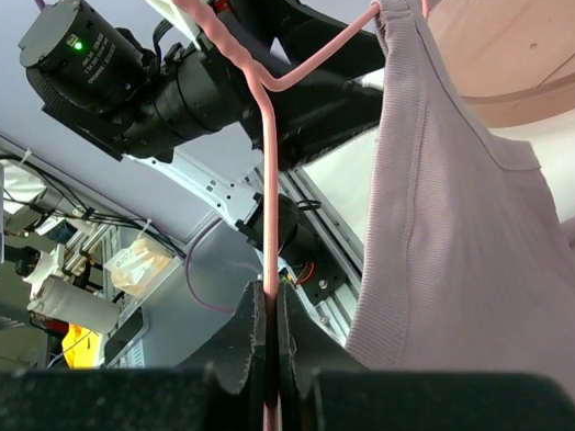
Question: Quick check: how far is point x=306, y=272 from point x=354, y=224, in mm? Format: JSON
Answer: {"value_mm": 109}

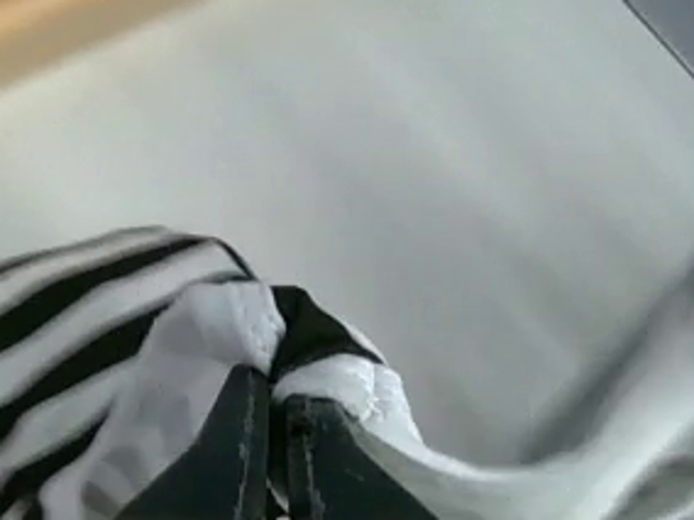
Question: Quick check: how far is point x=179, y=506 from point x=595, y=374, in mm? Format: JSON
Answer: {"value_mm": 510}

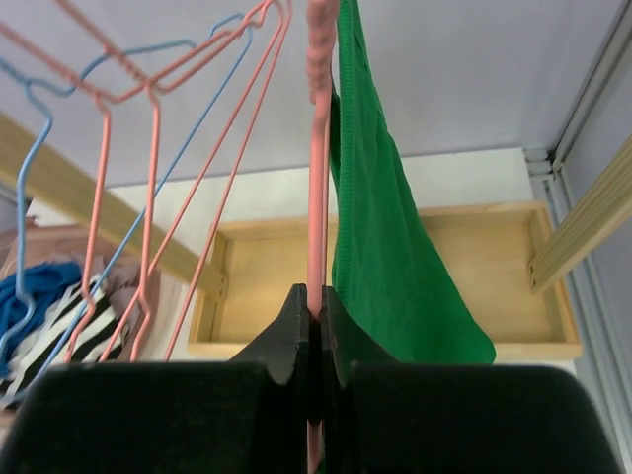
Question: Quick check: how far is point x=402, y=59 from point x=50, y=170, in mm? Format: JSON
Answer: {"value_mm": 465}

